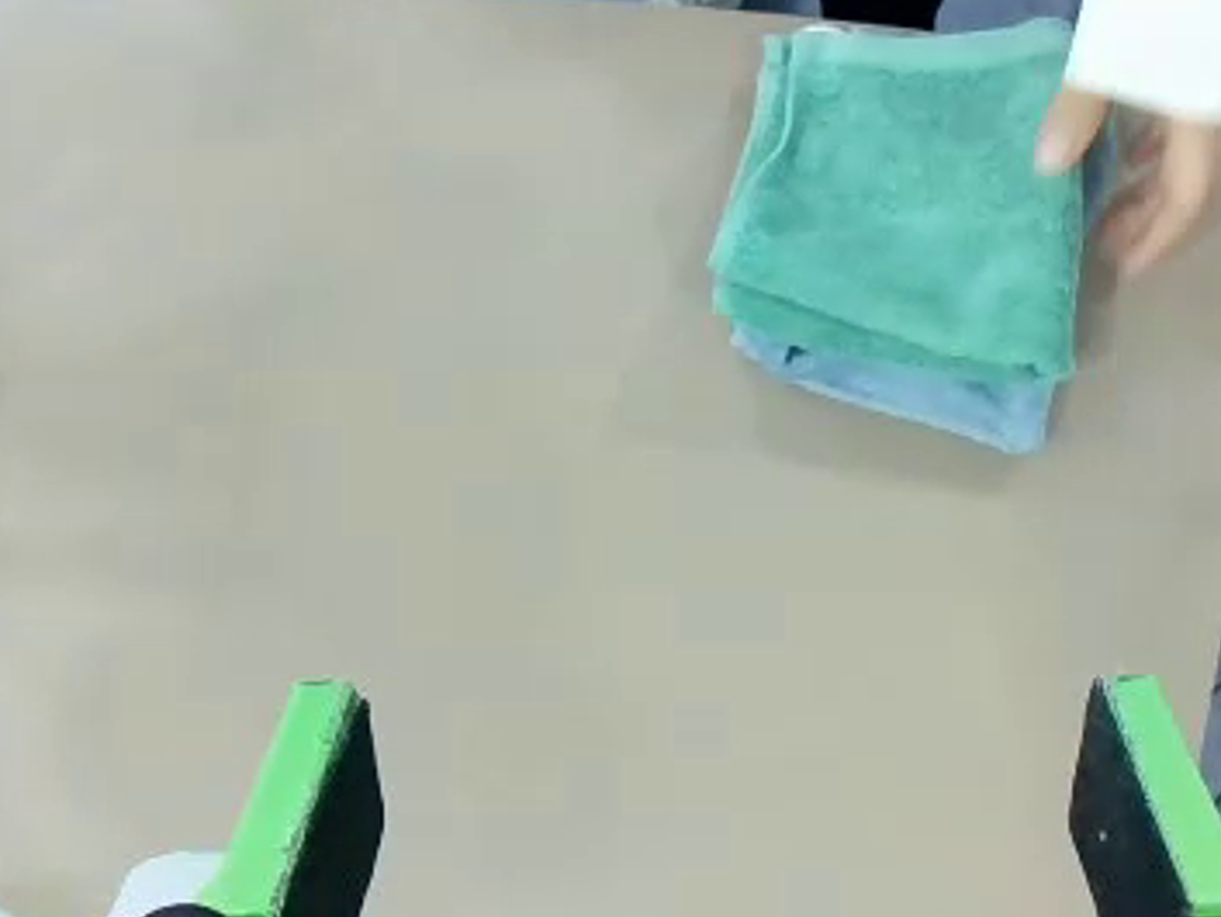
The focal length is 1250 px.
[INFO] object width the green towel at (894, 230): 15.9cm
[INFO] the green towel at (894, 230) distance from lens: 55.6cm
